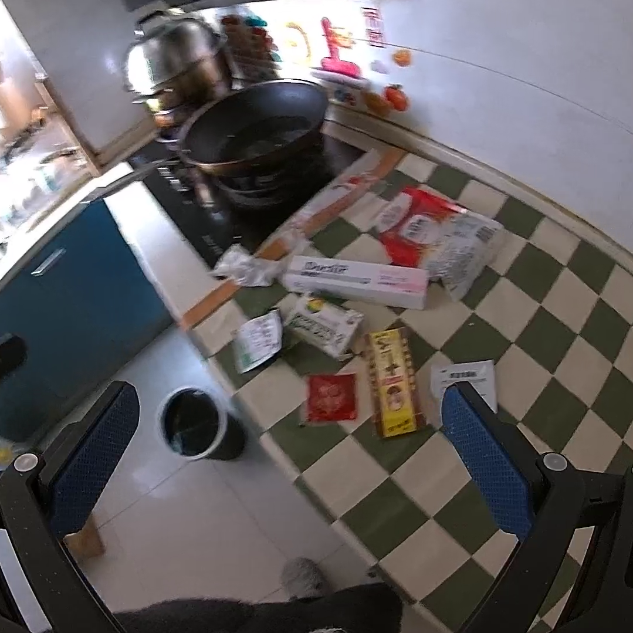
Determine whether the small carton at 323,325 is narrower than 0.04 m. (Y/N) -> N.
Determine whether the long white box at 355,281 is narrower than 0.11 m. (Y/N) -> Y.
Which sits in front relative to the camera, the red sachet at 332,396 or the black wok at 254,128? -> The red sachet.
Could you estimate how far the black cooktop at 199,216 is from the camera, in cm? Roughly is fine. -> About 63 cm.
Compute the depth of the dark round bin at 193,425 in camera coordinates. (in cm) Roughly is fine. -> About 112 cm.
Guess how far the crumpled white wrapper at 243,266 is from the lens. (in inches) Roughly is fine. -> About 19 in.
